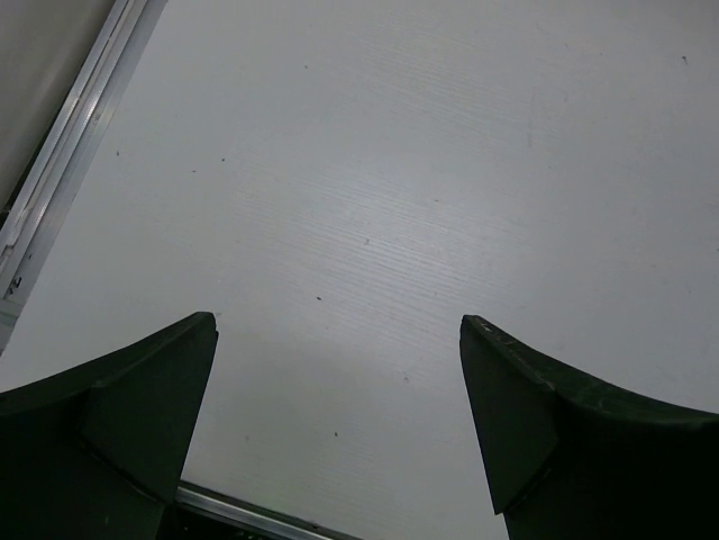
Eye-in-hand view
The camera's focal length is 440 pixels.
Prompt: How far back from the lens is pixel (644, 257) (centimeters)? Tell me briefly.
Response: 40.8 centimetres, roughly.

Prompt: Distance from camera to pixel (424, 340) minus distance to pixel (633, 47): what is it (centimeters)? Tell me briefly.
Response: Looks like -5.8 centimetres.

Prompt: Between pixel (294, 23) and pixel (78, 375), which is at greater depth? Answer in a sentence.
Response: It would be pixel (294, 23).

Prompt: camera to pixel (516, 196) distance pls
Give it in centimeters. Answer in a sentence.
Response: I'd estimate 40.9 centimetres.

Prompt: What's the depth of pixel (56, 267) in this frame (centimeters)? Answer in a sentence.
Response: I'd estimate 37.4 centimetres.

